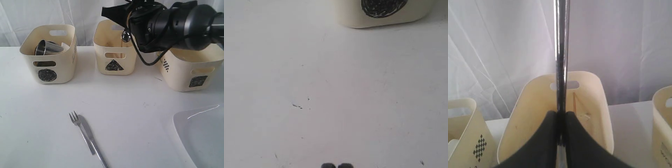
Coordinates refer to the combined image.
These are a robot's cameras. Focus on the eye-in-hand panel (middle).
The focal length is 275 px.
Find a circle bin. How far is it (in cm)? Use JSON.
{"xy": [384, 7], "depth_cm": 33.9}
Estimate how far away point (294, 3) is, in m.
0.44
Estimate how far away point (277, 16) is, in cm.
42.7
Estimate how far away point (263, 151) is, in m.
0.28
